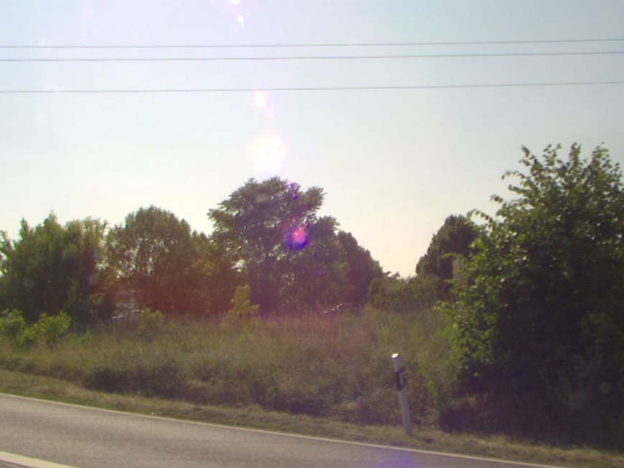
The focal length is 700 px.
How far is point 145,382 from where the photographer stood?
14.9 meters

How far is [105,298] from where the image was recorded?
45765 mm

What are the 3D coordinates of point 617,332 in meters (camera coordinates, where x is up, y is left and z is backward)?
(-1.26, -4.07, -9.18)

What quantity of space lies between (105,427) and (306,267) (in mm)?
37302

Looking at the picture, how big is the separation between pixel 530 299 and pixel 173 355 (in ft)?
26.5

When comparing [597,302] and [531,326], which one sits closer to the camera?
[597,302]

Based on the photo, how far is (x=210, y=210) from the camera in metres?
46.3

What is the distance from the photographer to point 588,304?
994 cm

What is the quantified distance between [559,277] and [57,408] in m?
8.16

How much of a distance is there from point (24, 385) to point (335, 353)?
6298 millimetres

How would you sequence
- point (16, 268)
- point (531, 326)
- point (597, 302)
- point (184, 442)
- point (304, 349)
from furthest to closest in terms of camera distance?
point (16, 268), point (304, 349), point (531, 326), point (597, 302), point (184, 442)

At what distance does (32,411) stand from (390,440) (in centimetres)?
589

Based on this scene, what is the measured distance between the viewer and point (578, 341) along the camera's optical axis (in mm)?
10453

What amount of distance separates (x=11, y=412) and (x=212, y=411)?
10.1 feet

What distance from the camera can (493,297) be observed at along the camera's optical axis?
1042 cm

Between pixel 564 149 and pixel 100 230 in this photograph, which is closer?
pixel 564 149

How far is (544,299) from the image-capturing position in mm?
10459

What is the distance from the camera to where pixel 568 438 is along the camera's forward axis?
945 centimetres

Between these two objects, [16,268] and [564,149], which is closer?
[564,149]

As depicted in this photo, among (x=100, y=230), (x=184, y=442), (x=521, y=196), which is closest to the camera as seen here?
(x=184, y=442)

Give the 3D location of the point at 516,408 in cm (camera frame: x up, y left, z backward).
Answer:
(-250, -307, -1026)

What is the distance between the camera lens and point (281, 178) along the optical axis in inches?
1959

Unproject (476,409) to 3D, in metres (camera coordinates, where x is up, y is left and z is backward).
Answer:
(-2.60, -2.53, -10.60)
